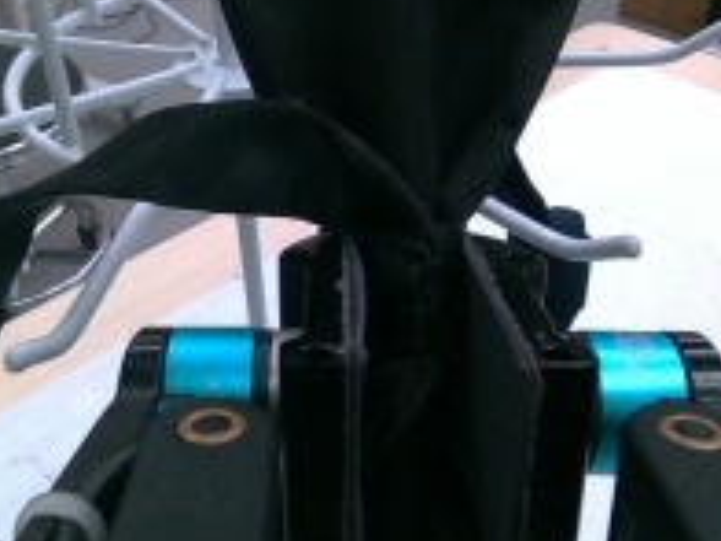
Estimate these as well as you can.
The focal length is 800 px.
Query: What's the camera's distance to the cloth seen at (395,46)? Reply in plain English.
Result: Approximately 97 mm.
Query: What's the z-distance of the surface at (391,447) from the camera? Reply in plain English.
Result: 93 mm, roughly.
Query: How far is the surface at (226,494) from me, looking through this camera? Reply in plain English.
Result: It's 61 mm away.
